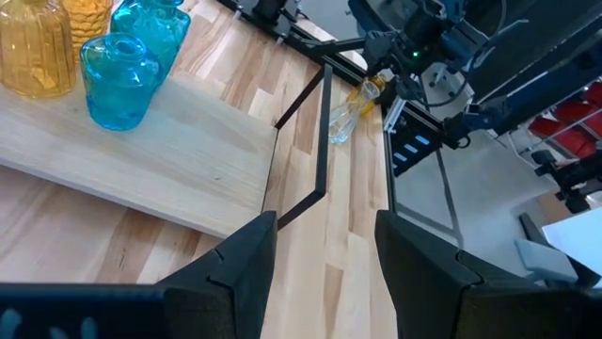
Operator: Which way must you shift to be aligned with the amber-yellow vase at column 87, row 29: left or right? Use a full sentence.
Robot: Measured against the claw, the amber-yellow vase at column 87, row 29 lies left.
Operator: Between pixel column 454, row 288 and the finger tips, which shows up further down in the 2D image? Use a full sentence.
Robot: Pixel column 454, row 288 is further down in the 2D image.
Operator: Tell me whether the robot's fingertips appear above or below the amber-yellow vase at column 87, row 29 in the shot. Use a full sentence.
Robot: In the shot, the robot's fingertips are below the amber-yellow vase at column 87, row 29.
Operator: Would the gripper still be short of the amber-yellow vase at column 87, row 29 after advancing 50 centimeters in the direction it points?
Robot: no
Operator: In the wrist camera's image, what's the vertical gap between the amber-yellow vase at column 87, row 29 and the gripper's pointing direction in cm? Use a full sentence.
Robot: The up/down offset of the amber-yellow vase at column 87, row 29 from the tool axis, in the tool frame, is 8.8 centimeters up.
